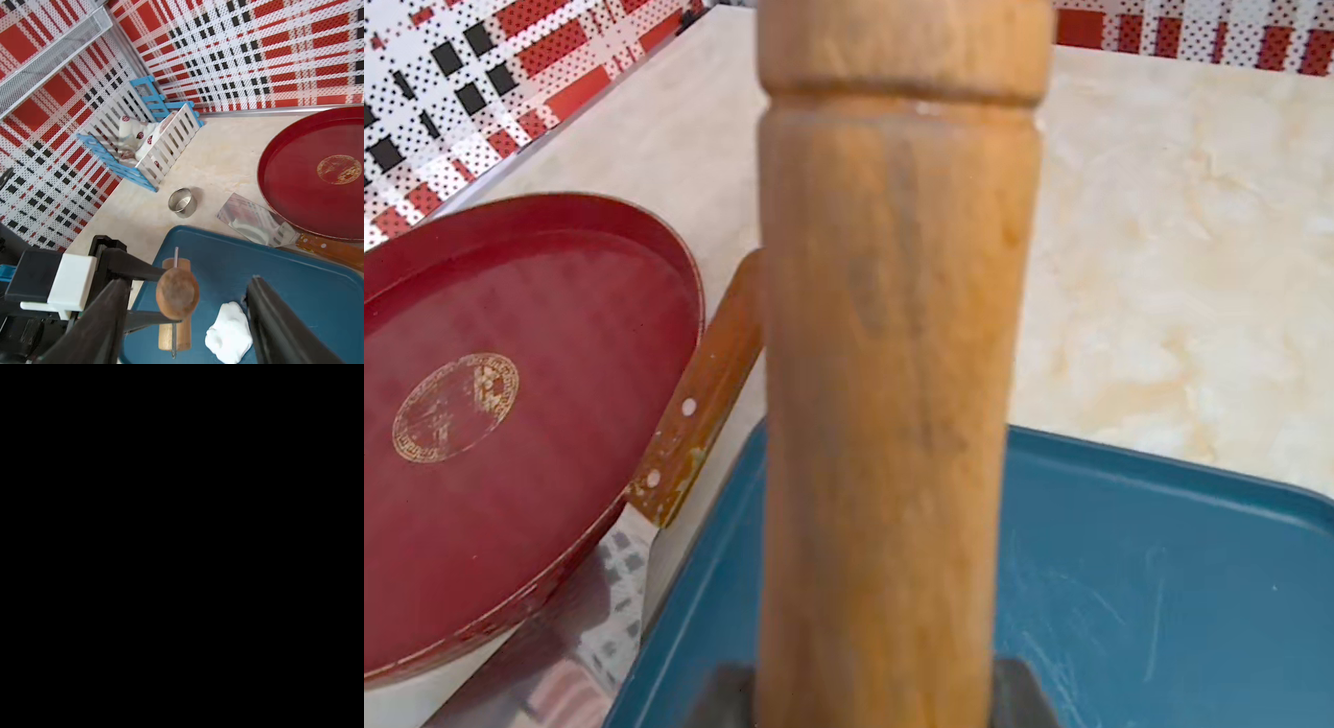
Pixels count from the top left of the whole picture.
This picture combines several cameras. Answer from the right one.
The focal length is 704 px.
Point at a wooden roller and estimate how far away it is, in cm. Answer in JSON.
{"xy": [895, 231], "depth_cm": 6.2}
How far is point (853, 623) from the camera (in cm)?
6.9
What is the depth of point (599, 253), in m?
0.47
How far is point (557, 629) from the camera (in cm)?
30.7
